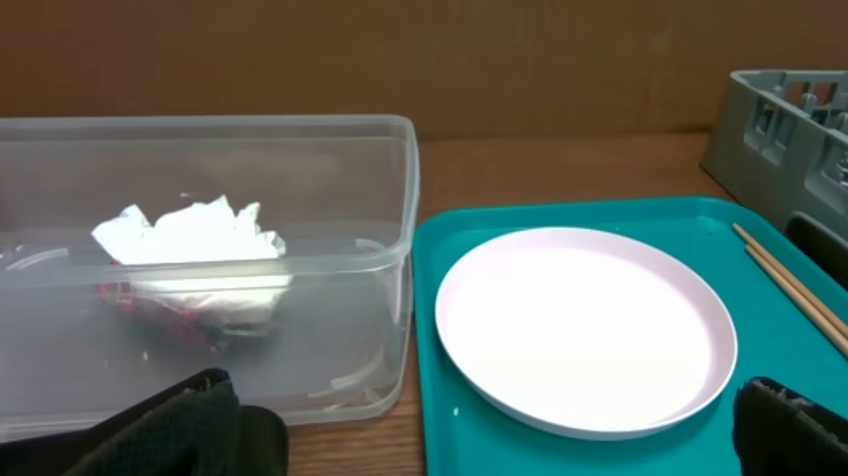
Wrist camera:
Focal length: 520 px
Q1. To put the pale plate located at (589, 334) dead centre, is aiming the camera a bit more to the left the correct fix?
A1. no

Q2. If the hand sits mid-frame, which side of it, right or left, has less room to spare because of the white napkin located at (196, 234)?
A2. left

